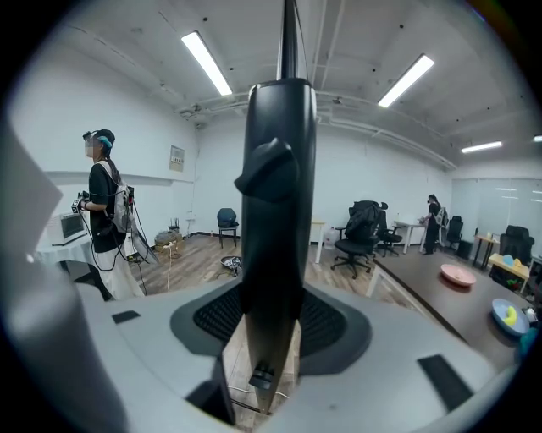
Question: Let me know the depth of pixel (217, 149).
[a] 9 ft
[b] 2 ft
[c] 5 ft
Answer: [a]

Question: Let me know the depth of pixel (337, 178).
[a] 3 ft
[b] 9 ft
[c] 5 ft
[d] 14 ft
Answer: [b]

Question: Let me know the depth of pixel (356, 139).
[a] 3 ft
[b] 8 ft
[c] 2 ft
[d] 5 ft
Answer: [b]

